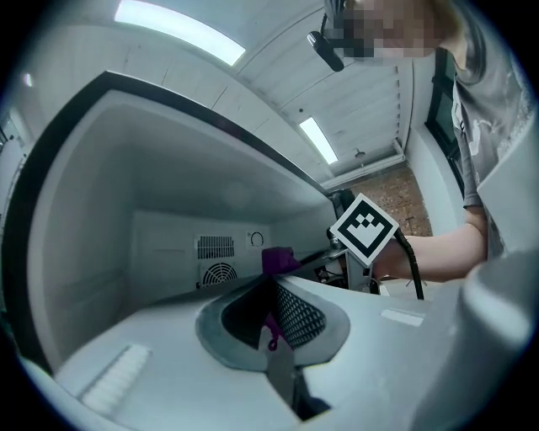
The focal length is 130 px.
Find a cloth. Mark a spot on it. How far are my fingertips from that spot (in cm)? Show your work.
Where the fingertips would meet: at (278, 271), depth ≈ 11.0 cm
Cloth: at (277, 259), depth ≈ 20.6 cm
Forward = object depth - fingertip depth = 20.6 - 11.0 = 9.6 cm
Right of the fingertips ≈ 0.5 cm
Down from the fingertips ≈ 2.4 cm
Straight-line distance = sqrt(forward^2 + right^2 + down^2) = sqrt(9.6^2 + 0.5^2 + 2.4^2) = 9.9 cm
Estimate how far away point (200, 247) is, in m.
0.239
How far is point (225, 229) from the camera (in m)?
0.293
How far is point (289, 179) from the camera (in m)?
0.162
